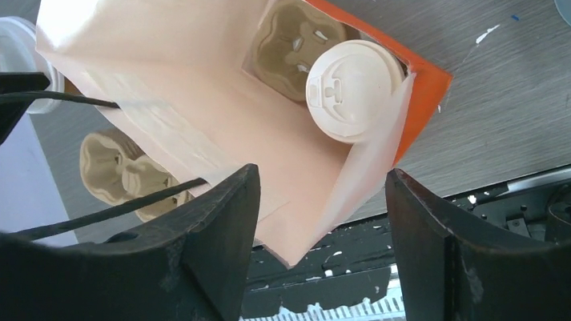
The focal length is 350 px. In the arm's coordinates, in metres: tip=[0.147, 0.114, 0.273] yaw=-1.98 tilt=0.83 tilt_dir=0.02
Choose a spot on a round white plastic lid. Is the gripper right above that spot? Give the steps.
Round white plastic lid: pixel (355, 74)
Going straight down, the gripper lands at: (425, 121)
Error right in the image ≈ -0.039 m
Error up in the image ≈ 0.048 m
Image right, in the arm's axes = (cos(yaw), sin(yaw)) = (cos(-1.98), sin(-1.98)) = (-0.398, -0.917)
Image up, in the arm's axes = (-sin(yaw), cos(yaw)) = (0.917, -0.398)
Move = error right * image right + error up * image up = -0.039 * (-0.398, -0.917) + 0.048 * (0.917, -0.398) = (0.060, 0.017) m
New position = tip + move = (0.147, 0.114) + (0.060, 0.017) = (0.207, 0.131) m
Distance to move = sqrt(0.060^2 + 0.017^2) = 0.062 m
Lined up (within 0.02 m)? 0.062 >= 0.02, so no
